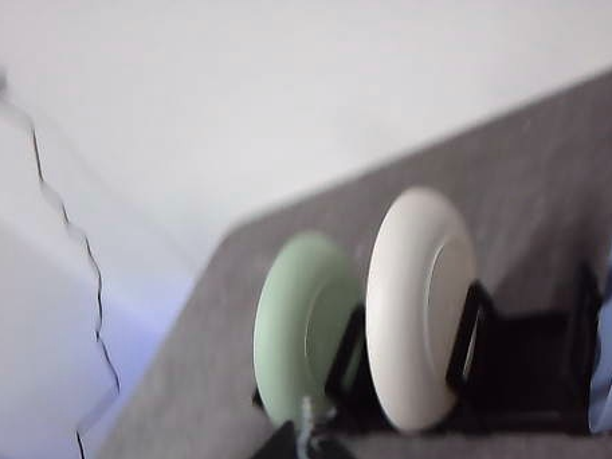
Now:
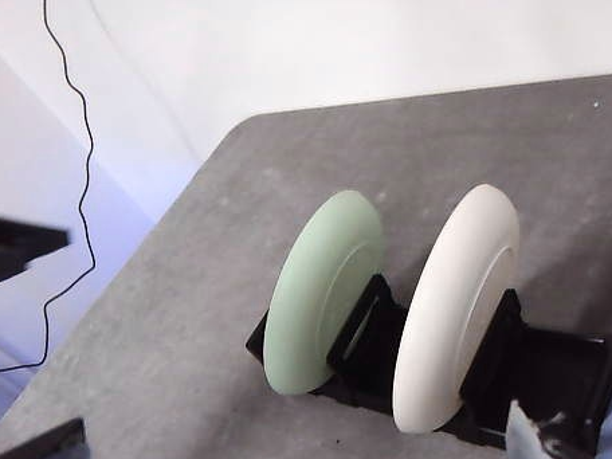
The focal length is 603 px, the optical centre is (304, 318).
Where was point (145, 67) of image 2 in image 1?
[136, 200]
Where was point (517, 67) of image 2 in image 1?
[453, 115]
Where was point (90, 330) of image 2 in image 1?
[118, 439]
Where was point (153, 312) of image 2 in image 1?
[172, 406]
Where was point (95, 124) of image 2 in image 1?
[100, 258]
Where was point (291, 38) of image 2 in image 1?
[255, 142]
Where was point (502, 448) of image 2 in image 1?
[509, 430]
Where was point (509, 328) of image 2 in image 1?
[484, 318]
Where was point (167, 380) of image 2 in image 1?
out of view
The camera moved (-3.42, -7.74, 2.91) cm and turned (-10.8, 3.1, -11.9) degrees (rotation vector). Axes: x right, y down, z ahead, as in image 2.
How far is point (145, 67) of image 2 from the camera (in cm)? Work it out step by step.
Same point in image 1: (136, 200)
Lens distortion: small
Corrected for the turn = (136, 200) rotated by (10.8, -3.1, 11.9) degrees = (131, 34)
Shift in y = 34 - 67 = -33 px
Pixels from centre = 34 - 318 = -284 px
Depth = (focal length × move down - pixels from centre × move ahead) / shift = (603 × (-7.74) - (-284) × 2.91) / (-33) = (-4667.22 - (-826.44)) / (-33) = -3840.78 / (-33) = 116.4 cm
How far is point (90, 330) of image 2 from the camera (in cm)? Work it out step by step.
Same point in image 1: (118, 439)
Lens distortion: small
Corrected for the turn = (118, 439) rotated by (10.8, -3.1, 11.9) degrees = (75, 281)
Shift in y = 281 - 330 = -49 px
Pixels from centre = 281 - 318 = -37 px
Depth = (focal length × move down - pixels from centre × move ahead) / shift = (603 × (-7.74) - (-37) × 2.91) / (-49) = (-4667.22 - (-107.67)) / (-49) = -4559.55 / (-49) = 93.1 cm
